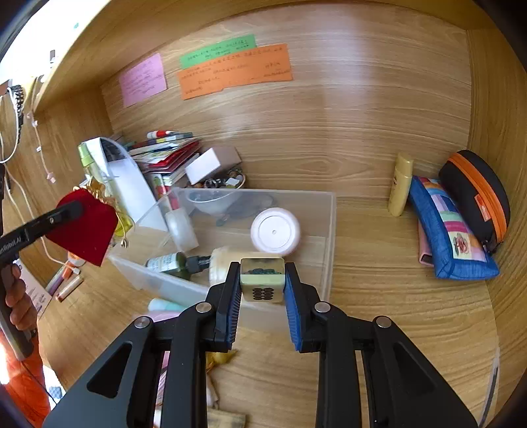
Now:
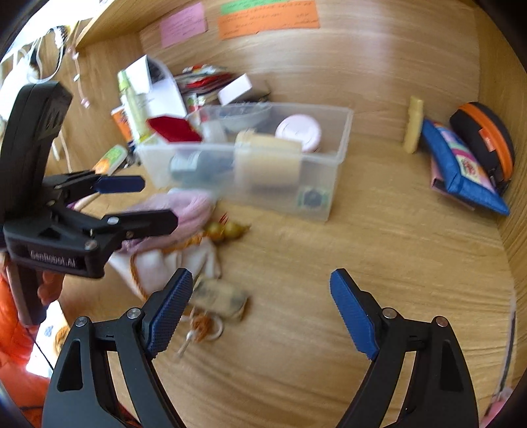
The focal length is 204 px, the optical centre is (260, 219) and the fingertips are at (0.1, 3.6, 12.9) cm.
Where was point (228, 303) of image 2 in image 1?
[230, 427]
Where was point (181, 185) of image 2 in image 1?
[162, 294]
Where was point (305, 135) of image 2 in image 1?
[283, 234]
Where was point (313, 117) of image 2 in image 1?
[290, 212]
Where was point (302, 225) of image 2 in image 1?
[288, 345]
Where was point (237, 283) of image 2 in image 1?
[234, 405]
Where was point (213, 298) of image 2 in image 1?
[217, 424]
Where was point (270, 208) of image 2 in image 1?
[254, 328]
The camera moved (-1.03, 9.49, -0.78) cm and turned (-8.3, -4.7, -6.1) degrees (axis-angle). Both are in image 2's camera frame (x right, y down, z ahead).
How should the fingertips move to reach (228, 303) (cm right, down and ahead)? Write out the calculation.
Match in image 1: (230, 427)
Lens distortion: too large to triangulate
Estimated depth ≈ 13.5 cm
Right of the camera ≈ -2.3 cm
Down from the camera ≈ 6.0 cm
Offset = (right, down, depth) - fingertips = (-2.3, 6.0, 13.5) - (0.1, 3.6, 12.9) = (-2.4, 2.4, 0.6) cm
If I closed now, would that point be between the fingertips? no
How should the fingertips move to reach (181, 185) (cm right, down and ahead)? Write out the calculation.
Match in image 1: (162, 294)
Lens distortion: too large to triangulate
Estimated depth ≈ 26.0 cm
Right of the camera ≈ -10.7 cm
Down from the camera ≈ -4.6 cm
Offset = (right, down, depth) - fingertips = (-10.7, -4.6, 26.0) - (0.1, 3.6, 12.9) = (-10.8, -8.2, 13.1) cm
If I closed now, would that point be between the fingertips? no
